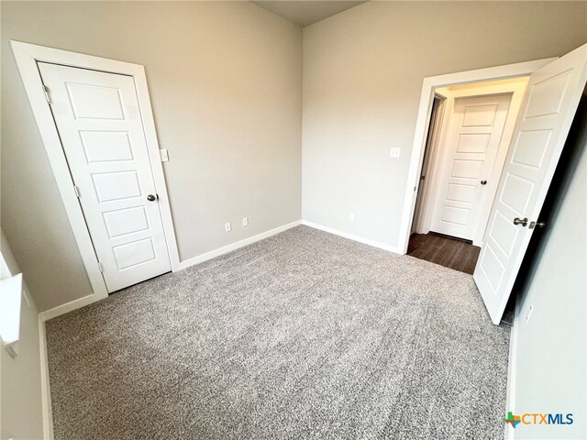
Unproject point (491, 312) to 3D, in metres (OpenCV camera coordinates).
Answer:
(1.68, 0.79, 1.92)

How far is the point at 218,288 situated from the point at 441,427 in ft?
6.50

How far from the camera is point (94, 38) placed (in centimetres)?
180

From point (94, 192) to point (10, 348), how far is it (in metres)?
1.37

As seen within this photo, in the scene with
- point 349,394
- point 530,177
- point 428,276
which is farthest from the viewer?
point 428,276

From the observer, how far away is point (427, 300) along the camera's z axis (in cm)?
216

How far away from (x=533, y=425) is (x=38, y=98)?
11.3 feet

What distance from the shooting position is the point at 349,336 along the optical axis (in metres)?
1.75

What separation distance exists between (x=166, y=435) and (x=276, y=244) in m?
2.36

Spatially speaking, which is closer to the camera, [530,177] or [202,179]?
[530,177]

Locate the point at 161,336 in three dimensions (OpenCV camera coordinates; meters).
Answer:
(-1.03, 0.91, 1.76)

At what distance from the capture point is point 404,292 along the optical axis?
227 centimetres

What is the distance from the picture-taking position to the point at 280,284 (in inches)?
94.3

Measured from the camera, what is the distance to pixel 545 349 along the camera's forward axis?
42.8 inches

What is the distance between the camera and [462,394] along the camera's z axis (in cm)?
134

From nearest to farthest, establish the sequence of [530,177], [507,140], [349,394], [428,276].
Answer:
[349,394]
[530,177]
[428,276]
[507,140]

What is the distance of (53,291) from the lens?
1.93m

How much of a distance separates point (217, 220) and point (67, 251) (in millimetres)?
1413

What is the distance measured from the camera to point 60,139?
1.78m

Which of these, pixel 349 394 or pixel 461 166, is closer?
pixel 349 394

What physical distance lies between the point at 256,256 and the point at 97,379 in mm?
1825

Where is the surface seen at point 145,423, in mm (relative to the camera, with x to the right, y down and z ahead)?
(-793, 1093, 1205)

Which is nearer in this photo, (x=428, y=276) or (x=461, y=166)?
(x=428, y=276)
